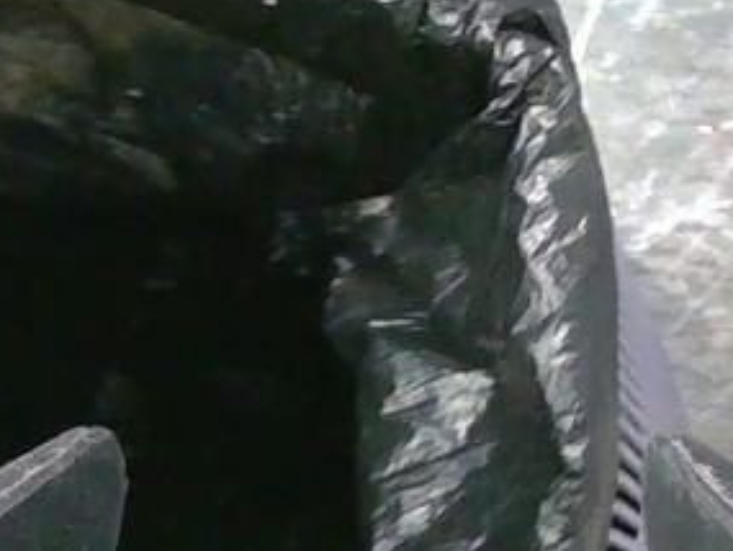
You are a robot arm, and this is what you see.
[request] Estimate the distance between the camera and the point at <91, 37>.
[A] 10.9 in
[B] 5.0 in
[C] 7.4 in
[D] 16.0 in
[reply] [A] 10.9 in
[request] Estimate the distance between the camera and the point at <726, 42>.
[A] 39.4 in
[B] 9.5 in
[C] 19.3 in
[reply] [C] 19.3 in
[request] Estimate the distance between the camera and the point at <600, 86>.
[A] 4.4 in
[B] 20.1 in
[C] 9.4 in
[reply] [B] 20.1 in
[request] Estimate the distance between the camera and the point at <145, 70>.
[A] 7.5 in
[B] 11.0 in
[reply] [B] 11.0 in
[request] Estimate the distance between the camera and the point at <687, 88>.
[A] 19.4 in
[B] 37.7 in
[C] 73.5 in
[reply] [A] 19.4 in
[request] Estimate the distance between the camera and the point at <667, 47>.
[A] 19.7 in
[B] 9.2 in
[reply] [A] 19.7 in
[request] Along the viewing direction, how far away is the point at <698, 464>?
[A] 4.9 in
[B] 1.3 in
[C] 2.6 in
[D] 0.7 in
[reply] [A] 4.9 in
